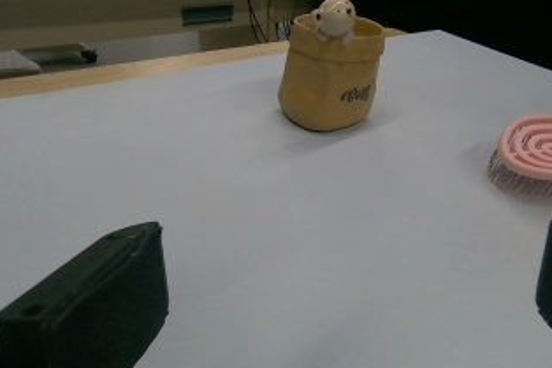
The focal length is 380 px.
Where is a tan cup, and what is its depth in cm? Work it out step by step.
Location: (327, 83)
Edge pixels: (285, 64), (375, 81)
Span in pixels = sqrt((375 - 285)^2 + (81 - 64)^2) = 92 px
Actual span ≈ 7.5 cm
Depth = focal length * actual span / span in pixels = 380 * 7.5 / 92 = 31.0 cm
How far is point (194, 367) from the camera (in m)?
0.158
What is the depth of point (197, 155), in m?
0.279
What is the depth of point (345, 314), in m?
0.187
